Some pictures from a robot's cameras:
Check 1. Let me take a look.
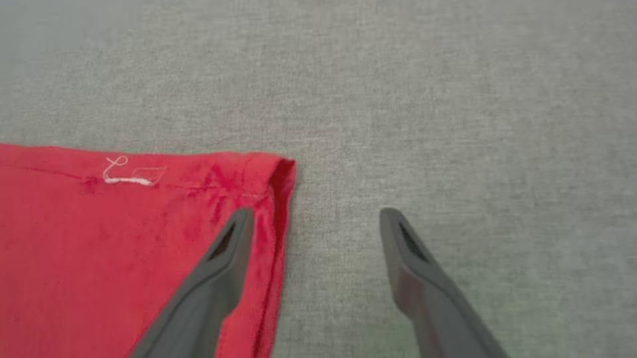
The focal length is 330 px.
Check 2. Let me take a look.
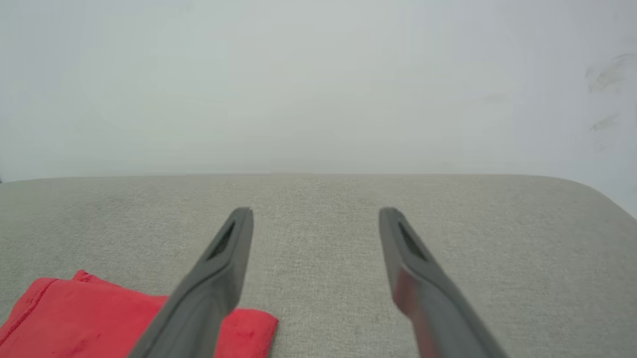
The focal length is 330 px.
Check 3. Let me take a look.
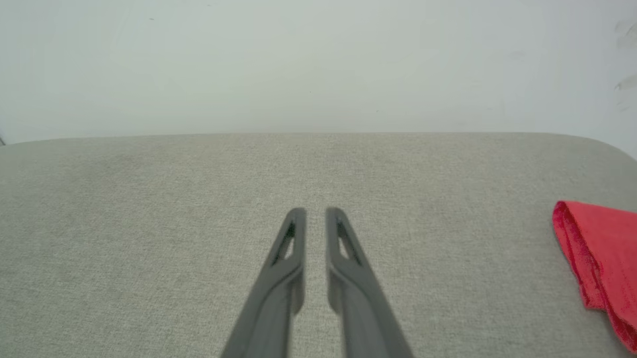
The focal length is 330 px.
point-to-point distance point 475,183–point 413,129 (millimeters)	318
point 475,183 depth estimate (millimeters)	365
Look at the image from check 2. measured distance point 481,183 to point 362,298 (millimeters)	288
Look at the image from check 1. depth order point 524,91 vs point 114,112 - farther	point 114,112
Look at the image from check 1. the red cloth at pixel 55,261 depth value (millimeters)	142
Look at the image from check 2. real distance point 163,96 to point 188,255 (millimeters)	442
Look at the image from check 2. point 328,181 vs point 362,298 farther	point 328,181
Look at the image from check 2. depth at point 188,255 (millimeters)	346
